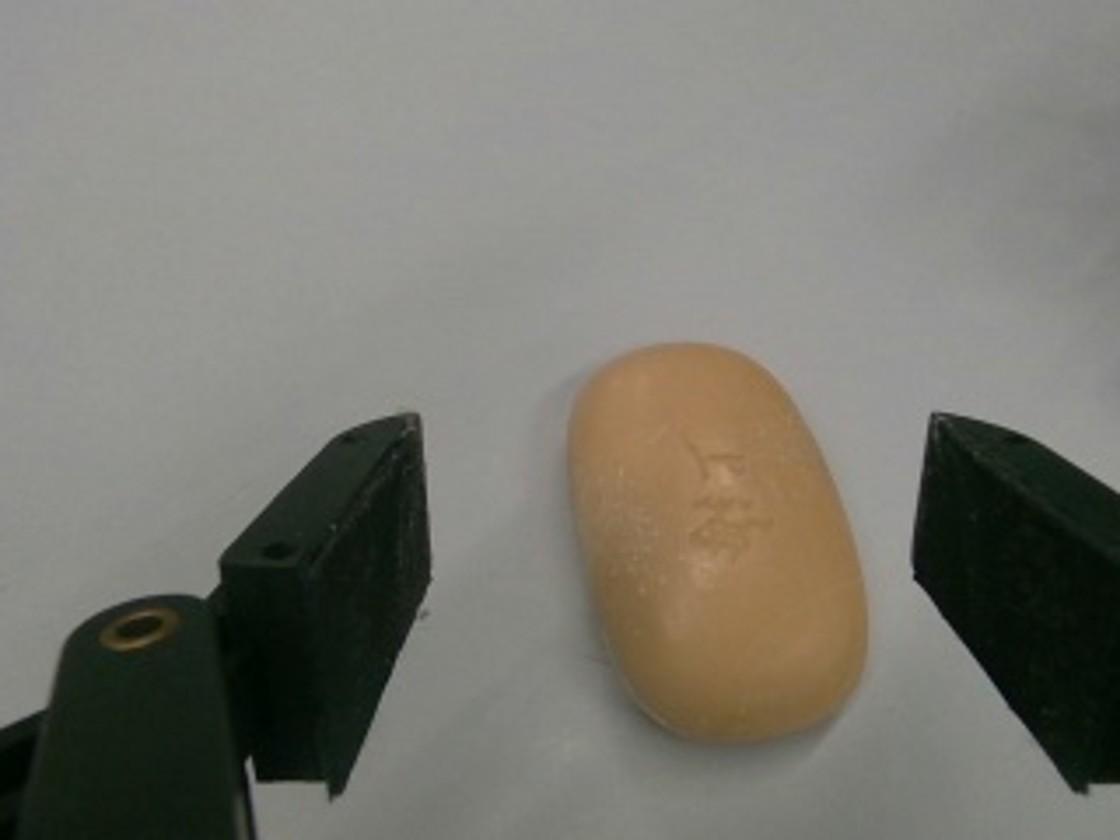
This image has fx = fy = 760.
the oval peach-coloured soap bar width, estimated: 5.5 centimeters
physical length of the oval peach-coloured soap bar: 8.6 centimeters
depth of the oval peach-coloured soap bar: 15.1 centimeters
